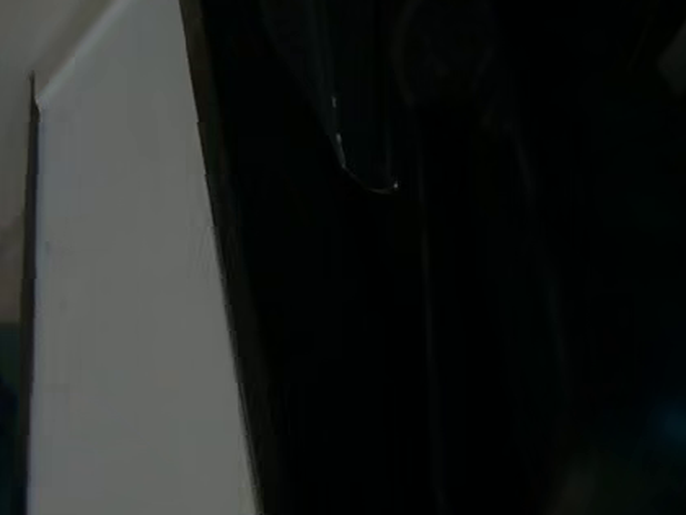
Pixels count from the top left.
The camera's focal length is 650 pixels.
In this photo, does the spot at column 225, row 481 lie less than 20 cm from the point the shot was taken from? Return JSON. -> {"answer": false}
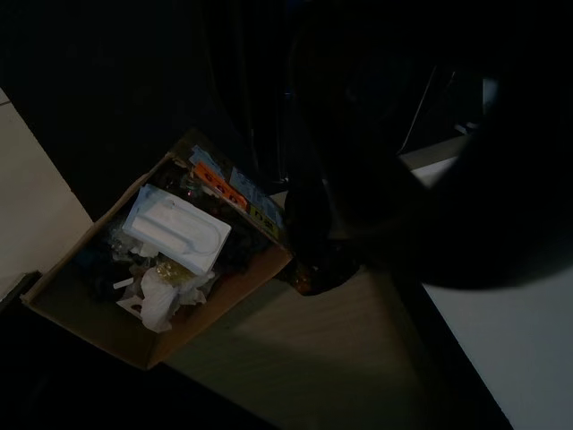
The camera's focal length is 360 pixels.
In this photo, does the spot at column 357, row 288 lie less than 100 cm from the point the shot was taken from? Return JSON. -> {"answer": true}
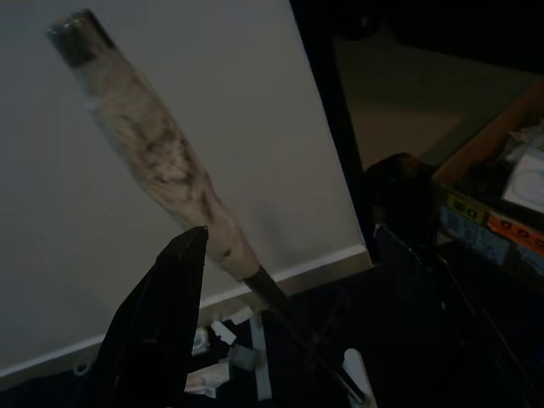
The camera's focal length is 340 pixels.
In this photo, does the spot at column 295, row 257 lie less than 50 cm from the point the shot was taken from? Return JSON. -> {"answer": false}
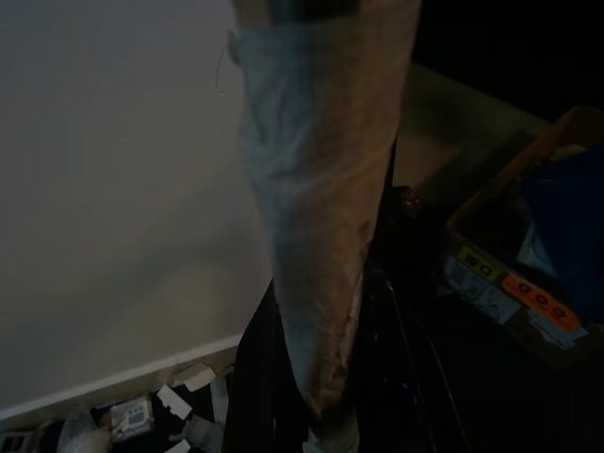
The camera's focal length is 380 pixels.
In this photo, does the spot at column 216, row 407 lie less than 30 cm from the point the shot was taken from? Return JSON. -> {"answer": false}
